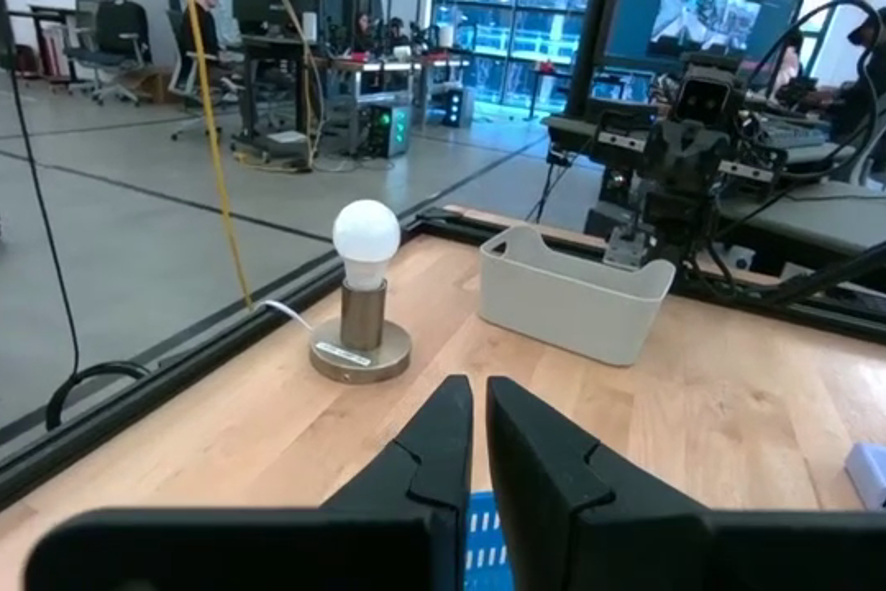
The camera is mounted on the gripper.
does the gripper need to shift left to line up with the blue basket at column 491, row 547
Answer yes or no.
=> No.
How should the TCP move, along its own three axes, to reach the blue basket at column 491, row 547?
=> Right 2.7 centimetres, down 18.8 centimetres and forward 14.7 centimetres.
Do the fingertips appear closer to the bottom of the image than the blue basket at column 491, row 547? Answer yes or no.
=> No.
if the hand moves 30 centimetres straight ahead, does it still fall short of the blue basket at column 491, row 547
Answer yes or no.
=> No.
